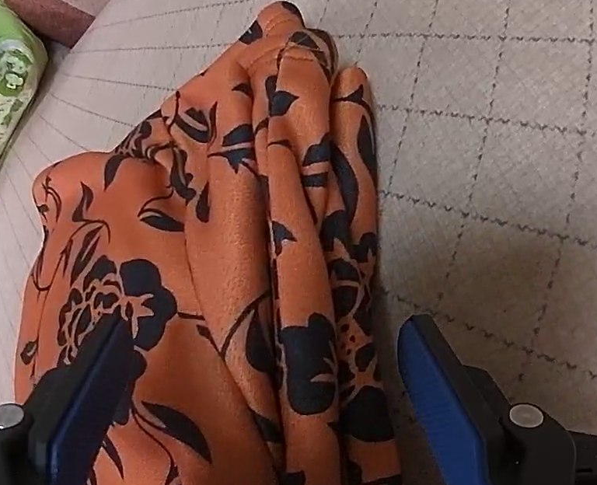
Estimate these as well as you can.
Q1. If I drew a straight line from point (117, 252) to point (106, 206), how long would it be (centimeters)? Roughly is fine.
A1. 4 centimeters.

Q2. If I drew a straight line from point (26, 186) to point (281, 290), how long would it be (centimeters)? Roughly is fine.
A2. 51 centimeters.

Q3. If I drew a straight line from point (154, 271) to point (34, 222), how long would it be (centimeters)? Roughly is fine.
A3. 38 centimeters.

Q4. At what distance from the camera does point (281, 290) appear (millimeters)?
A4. 130 millimeters.

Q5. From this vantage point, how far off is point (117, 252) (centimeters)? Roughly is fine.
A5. 17 centimeters.

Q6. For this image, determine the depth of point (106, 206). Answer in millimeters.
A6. 199 millimeters.

